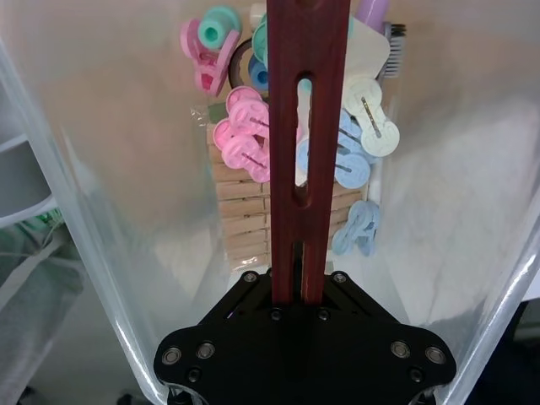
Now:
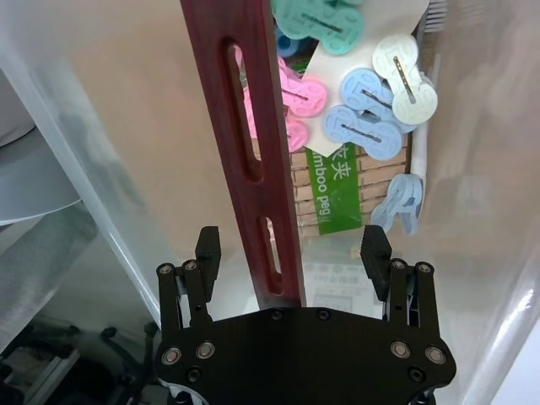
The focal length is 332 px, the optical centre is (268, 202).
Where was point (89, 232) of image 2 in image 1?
[75, 285]
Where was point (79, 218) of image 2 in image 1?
[64, 274]
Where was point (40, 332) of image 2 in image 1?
out of view
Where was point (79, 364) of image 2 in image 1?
out of view
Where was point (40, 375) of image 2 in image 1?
out of view
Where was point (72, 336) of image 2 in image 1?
out of view
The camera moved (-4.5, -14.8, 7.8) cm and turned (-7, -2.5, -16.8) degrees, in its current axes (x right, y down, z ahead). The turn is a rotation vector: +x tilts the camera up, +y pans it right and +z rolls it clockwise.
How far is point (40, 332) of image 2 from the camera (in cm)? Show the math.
In image 1: out of view, so can't triangulate
Depth ~ 210.1 cm
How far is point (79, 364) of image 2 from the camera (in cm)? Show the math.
In image 1: out of view, so can't triangulate
Depth ~ 204.5 cm
